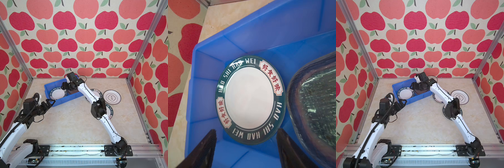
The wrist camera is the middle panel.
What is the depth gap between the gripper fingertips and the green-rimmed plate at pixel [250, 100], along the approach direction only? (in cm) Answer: The gripper's remaining advance to be level with the green-rimmed plate at pixel [250, 100] is 11.7 centimetres.
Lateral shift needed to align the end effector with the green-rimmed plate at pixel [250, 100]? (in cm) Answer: To be in line with the green-rimmed plate at pixel [250, 100], the fingertips should slide 1.1 centimetres to the right.
